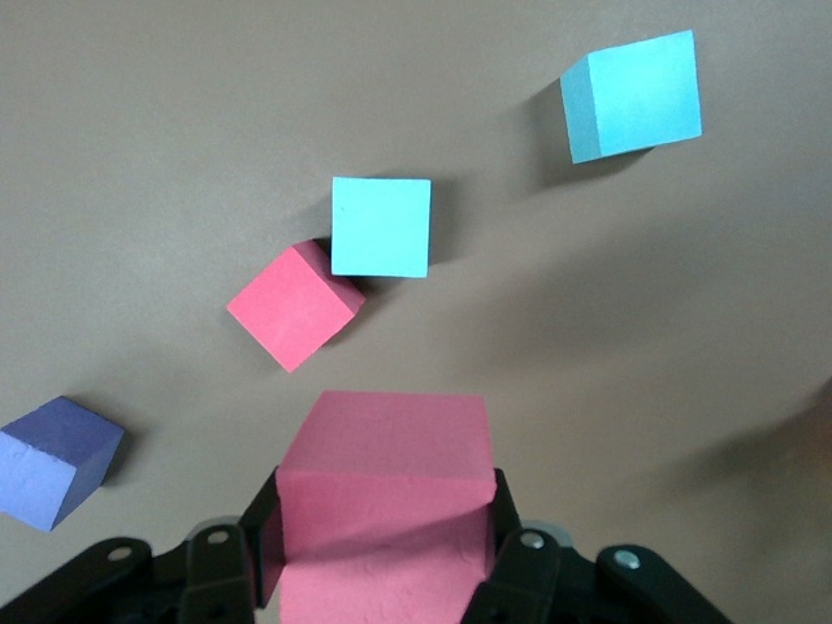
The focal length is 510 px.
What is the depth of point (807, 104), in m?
0.35
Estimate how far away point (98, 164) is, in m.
0.36
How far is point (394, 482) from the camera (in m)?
0.14
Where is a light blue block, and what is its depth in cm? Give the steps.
Position in the image: (631, 96)
Endpoints: (564, 111), (696, 82)
Size in pixels = √((696 − 564)² + (111 − 82)²) = 135 px
Actual size ≈ 8.0 cm
Distance = focal length × actual size ÷ size in pixels = 510 × 8.0 ÷ 135 = 30.2 cm
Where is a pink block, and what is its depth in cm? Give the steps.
Position in the image: (295, 306)
Endpoints: (257, 340), (330, 273)
Size in pixels = √((330 − 257)² + (340 − 273)²) = 99 px
Actual size ≈ 6.3 cm
Distance = focal length × actual size ÷ size in pixels = 510 × 6.3 ÷ 99 = 32.5 cm
